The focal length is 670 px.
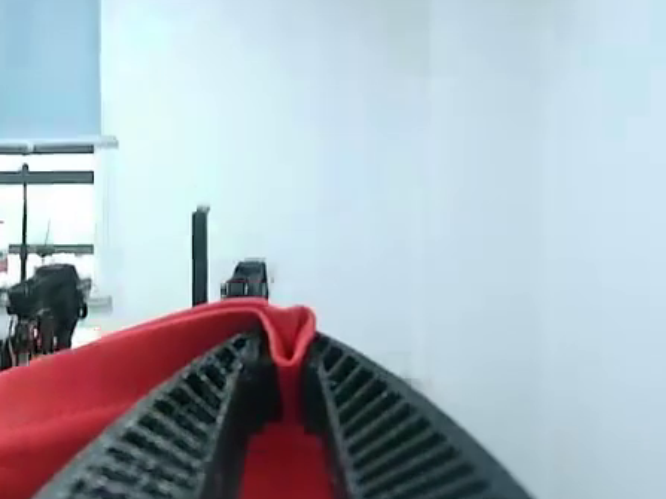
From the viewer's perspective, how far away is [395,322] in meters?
1.536

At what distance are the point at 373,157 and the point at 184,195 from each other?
1.471 feet

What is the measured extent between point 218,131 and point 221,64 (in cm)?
15.4

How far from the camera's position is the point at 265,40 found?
1536 millimetres

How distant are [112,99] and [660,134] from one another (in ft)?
3.931

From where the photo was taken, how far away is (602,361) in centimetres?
93.9

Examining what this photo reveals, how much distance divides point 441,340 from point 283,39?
75.9cm

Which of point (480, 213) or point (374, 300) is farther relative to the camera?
point (374, 300)

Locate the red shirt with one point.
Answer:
(274, 487)

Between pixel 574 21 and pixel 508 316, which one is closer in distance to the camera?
pixel 574 21

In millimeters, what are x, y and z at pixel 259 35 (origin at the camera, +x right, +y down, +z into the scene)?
(-167, -492, 1537)

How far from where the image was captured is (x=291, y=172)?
1.546 m

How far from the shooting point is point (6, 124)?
1.575 m

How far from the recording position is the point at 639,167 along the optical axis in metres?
0.853

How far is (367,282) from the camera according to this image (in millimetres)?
1540

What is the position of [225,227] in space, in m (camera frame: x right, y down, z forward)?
(-0.249, -0.052, 1.566)

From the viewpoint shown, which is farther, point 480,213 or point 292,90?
point 292,90

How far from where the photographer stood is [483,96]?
1.211 meters
